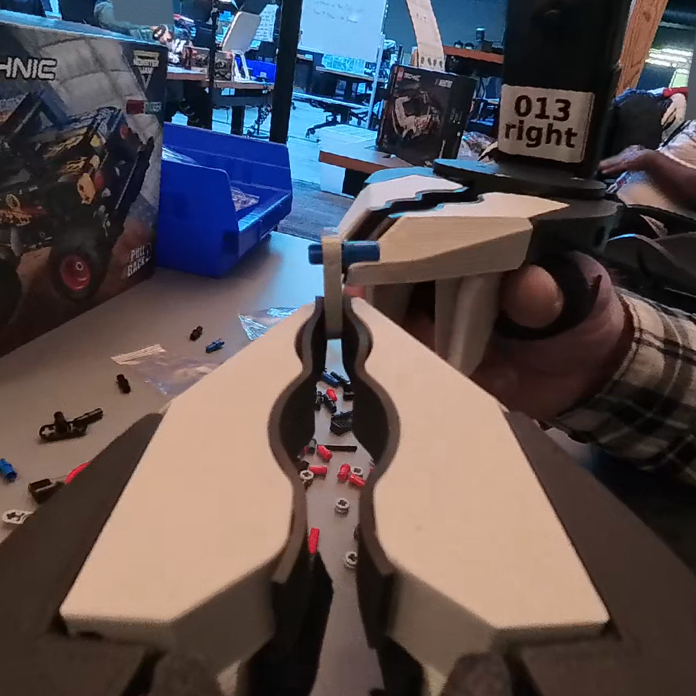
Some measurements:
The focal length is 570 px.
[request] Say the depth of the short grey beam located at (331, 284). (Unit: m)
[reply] Roughly 0.132 metres.
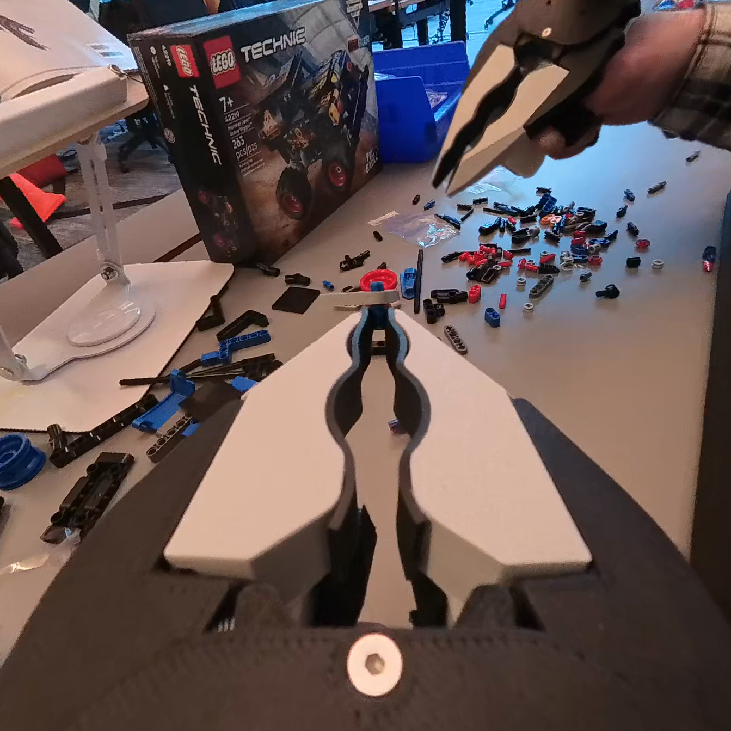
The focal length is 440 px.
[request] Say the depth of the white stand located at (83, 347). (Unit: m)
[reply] Roughly 0.374 metres.
